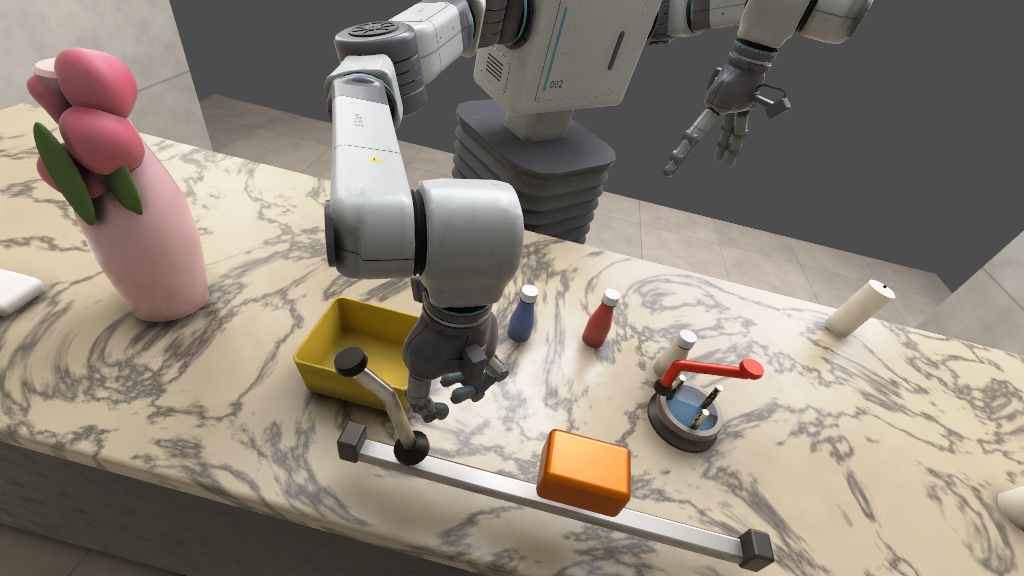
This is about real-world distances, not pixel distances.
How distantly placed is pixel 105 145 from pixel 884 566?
107.2 centimetres

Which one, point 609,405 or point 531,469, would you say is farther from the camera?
point 609,405

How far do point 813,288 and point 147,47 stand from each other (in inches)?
141.19

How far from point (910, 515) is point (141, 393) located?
108.1cm

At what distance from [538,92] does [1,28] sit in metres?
1.901

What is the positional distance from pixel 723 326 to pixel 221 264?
936 millimetres

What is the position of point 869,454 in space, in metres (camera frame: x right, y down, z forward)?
(0.570, 0.266, 0.721)

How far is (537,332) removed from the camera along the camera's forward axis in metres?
0.795

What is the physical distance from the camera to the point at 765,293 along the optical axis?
0.997m

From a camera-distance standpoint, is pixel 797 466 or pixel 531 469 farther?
pixel 797 466

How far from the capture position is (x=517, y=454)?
24.41 inches

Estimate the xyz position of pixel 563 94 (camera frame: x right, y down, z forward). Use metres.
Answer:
(0.115, -0.430, 1.005)

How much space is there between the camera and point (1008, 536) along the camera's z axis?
0.655m

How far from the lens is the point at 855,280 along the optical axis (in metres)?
2.741

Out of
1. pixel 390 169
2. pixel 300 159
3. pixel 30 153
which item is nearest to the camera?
pixel 390 169

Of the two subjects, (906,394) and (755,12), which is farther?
(906,394)

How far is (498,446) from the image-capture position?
0.624 m

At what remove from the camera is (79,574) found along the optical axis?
1117 mm

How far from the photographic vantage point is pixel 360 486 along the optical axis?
1.820 ft

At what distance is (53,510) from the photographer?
97.1cm

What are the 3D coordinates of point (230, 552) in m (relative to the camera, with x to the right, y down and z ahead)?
(-0.572, 0.538, 0.919)

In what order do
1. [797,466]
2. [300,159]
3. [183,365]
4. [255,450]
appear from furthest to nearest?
[300,159] > [797,466] > [183,365] > [255,450]

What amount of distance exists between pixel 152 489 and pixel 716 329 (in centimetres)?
103.8
